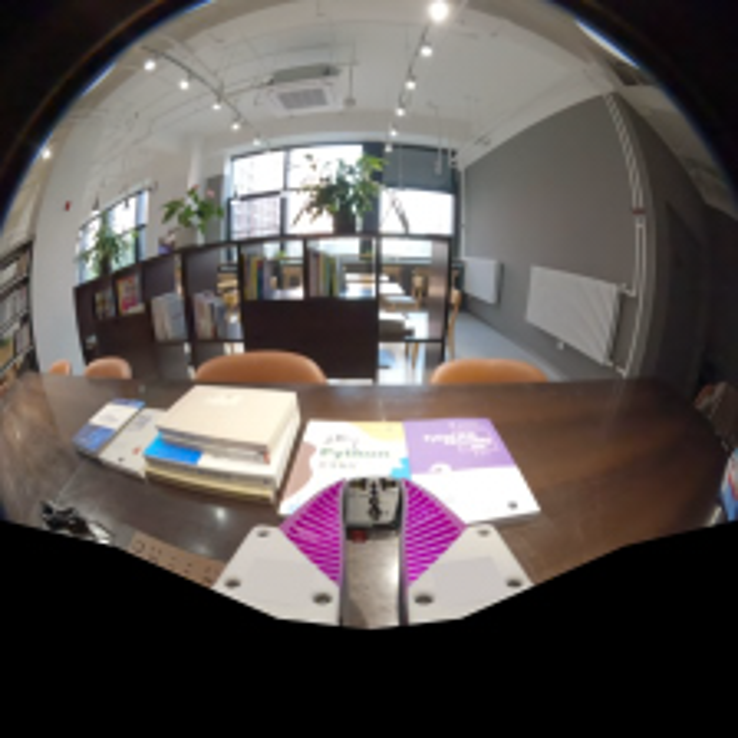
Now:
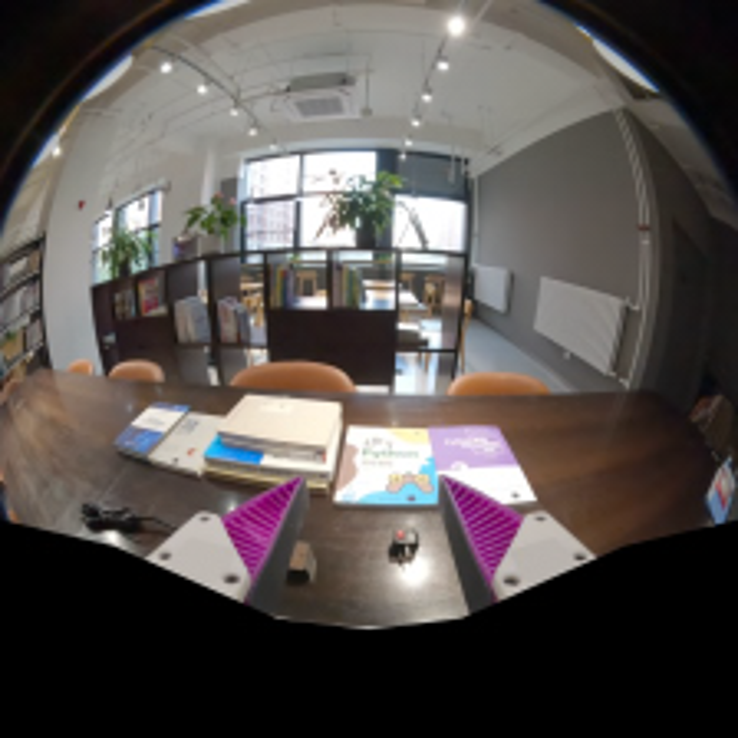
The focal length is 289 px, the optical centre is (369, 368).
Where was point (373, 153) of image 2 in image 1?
[359, 146]
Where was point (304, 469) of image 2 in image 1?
[245, 472]
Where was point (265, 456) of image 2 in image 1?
[203, 455]
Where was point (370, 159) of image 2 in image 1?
[355, 153]
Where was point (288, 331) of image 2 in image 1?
[263, 323]
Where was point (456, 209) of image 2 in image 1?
[443, 201]
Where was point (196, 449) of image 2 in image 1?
[140, 447]
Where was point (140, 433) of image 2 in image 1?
[94, 430]
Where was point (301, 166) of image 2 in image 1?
[286, 161]
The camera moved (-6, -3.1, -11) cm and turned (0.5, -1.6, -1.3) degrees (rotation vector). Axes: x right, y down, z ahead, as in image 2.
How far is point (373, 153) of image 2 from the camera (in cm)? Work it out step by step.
In image 1: (359, 146)
Lens distortion: too large to triangulate
Depth by eye ≈ 492.8 cm
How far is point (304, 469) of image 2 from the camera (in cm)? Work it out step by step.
In image 1: (245, 472)
Lens distortion: too large to triangulate
Depth by eye ≈ 49.7 cm
